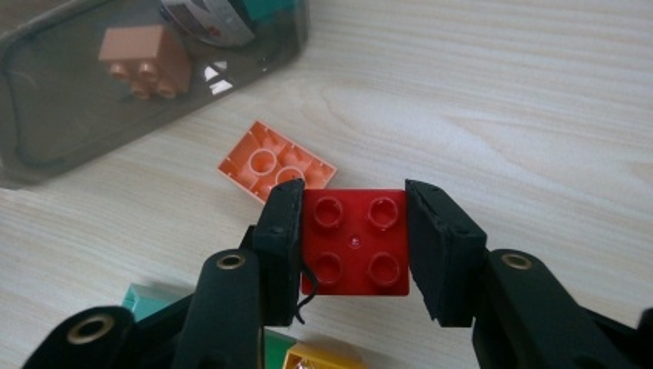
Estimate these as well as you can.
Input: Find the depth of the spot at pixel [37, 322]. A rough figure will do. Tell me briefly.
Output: 163 millimetres.
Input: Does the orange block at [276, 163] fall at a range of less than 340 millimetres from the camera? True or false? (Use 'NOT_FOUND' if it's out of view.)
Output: true
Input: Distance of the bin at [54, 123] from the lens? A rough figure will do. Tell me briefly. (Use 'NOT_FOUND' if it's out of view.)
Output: About 198 millimetres.
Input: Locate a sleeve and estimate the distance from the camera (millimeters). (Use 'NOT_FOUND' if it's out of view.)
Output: NOT_FOUND
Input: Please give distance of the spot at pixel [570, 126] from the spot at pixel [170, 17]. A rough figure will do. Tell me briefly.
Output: It's about 223 millimetres.
